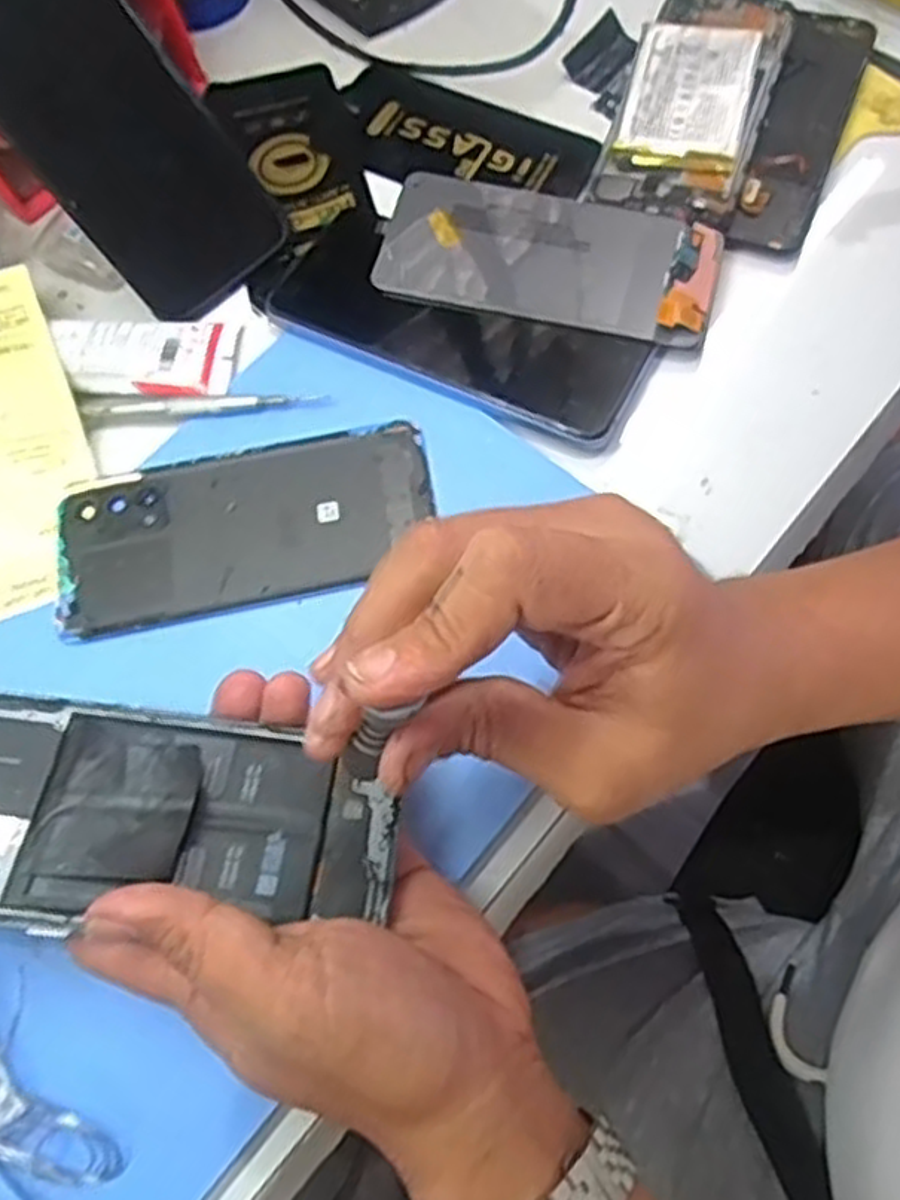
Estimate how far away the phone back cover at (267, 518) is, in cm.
39.2
